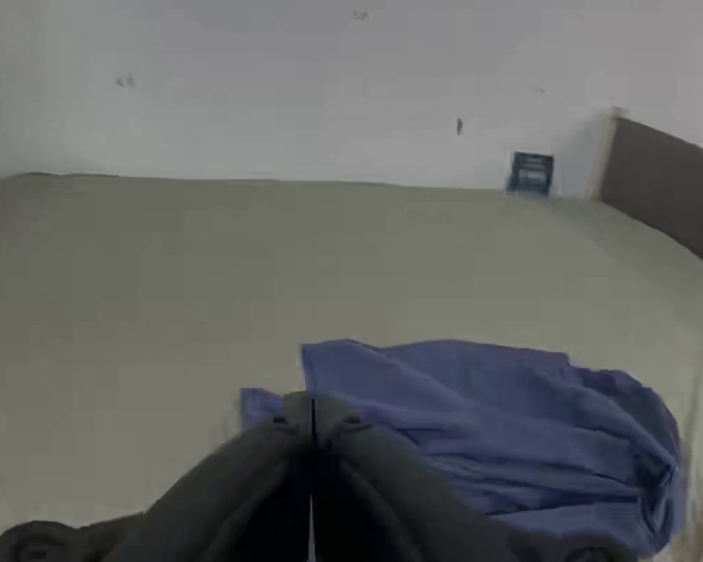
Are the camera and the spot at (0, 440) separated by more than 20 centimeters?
yes
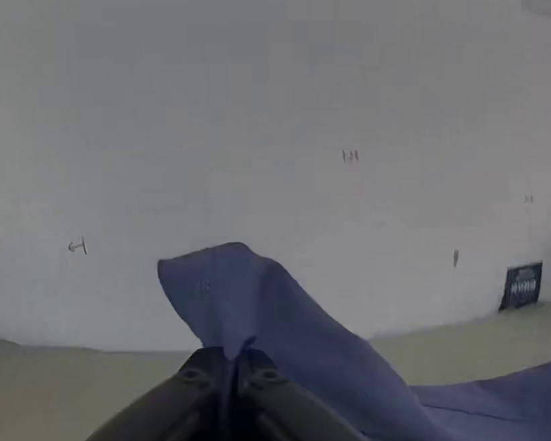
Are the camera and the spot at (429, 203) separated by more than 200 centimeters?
no
